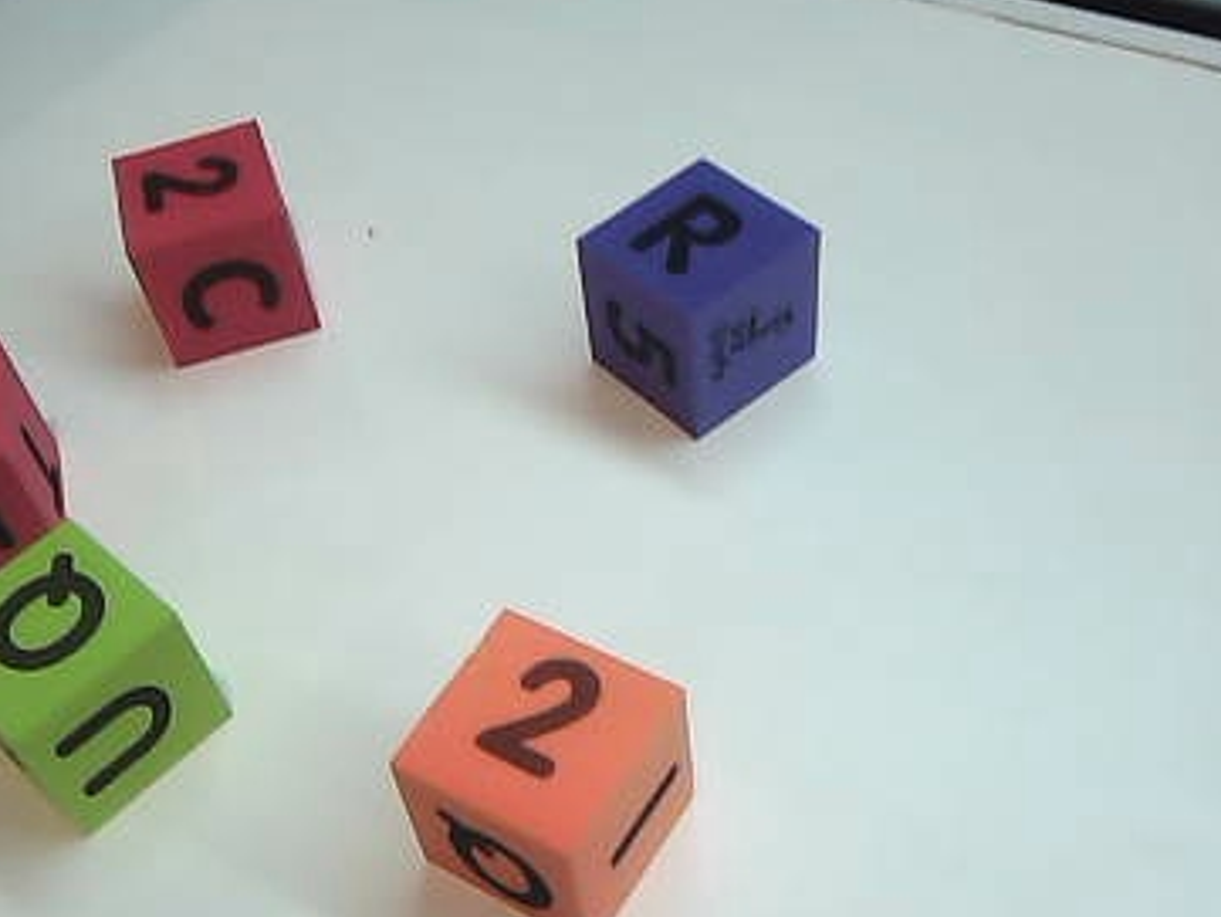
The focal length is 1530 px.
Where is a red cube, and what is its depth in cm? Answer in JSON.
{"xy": [204, 225], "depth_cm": 48.1}
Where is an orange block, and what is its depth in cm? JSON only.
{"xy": [542, 769], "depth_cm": 34.8}
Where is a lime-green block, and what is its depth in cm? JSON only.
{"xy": [62, 651], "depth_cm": 38.9}
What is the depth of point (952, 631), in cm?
41.4
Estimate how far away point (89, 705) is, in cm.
38.6
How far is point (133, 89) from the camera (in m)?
0.621
